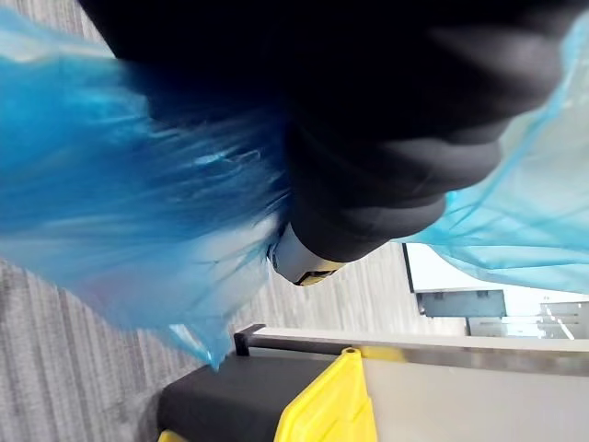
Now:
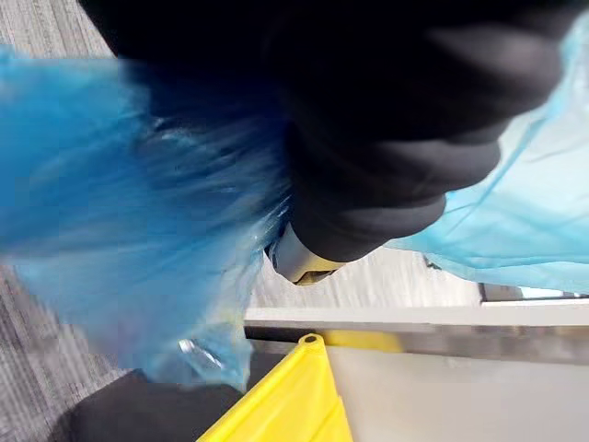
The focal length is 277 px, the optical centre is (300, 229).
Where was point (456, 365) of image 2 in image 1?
[454, 374]
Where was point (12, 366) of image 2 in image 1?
[130, 351]
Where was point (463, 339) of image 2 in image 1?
[460, 356]
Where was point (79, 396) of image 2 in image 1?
[167, 381]
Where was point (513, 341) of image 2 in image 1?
[492, 358]
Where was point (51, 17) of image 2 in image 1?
hidden
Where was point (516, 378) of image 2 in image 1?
[493, 383]
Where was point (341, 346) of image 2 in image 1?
[371, 358]
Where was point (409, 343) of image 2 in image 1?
[423, 358]
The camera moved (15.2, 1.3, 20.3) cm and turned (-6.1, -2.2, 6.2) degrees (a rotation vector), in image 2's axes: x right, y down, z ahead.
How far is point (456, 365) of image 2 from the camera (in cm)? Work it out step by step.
In image 1: (454, 374)
Lens distortion: small
With the camera's turn undone = (454, 374) rotated by (6.1, 2.2, -6.2) degrees = (474, 324)
Disparity in y = 324 - 365 = -41 px
Pixels from centre = 324 - 229 = 95 px
Depth = (focal length · move down - pixels from centre · move ahead) / disparity = (277 · 1.3 - 95 · 20.3) / (-41) = (360.1 - 1928.5) / (-41) = -1568.4 / (-41) = 38.3 cm
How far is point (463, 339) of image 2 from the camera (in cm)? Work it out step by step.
In image 1: (460, 356)
Lens distortion: small
With the camera's turn undone = (460, 356) rotated by (6.1, 2.2, -6.2) degrees = (479, 306)
Disparity in y = 306 - 339 = -33 px
Pixels from centre = 306 - 229 = 77 px
Depth = (focal length · move down - pixels from centre · move ahead) / disparity = (277 · 1.3 - 77 · 20.3) / (-33) = (360.1 - 1563.1) / (-33) = -1203 / (-33) = 36.5 cm
